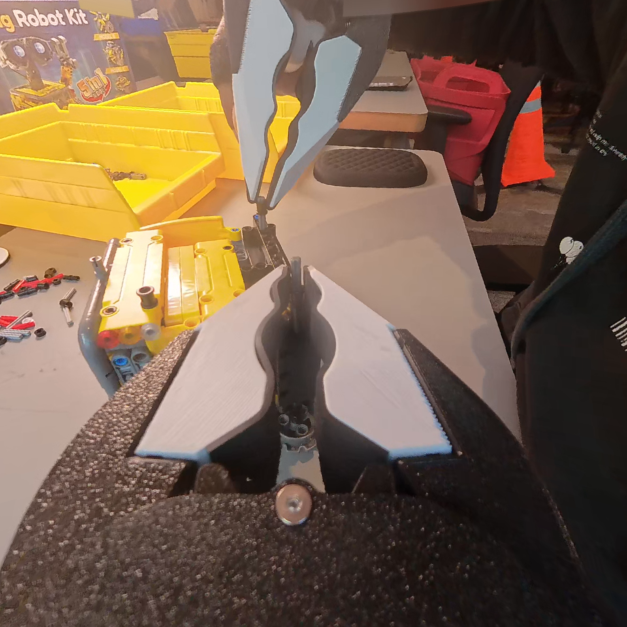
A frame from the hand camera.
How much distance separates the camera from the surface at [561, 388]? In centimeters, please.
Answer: 19.6 cm
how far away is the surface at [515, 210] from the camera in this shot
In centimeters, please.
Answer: 194.9 cm
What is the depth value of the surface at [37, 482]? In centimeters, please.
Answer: 19.2 cm
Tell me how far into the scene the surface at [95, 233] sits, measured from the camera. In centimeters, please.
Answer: 37.1 cm
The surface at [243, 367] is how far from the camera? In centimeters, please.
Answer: 8.3 cm
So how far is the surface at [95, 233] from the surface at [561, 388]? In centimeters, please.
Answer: 46.7 cm
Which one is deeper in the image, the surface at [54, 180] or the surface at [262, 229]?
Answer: the surface at [54, 180]
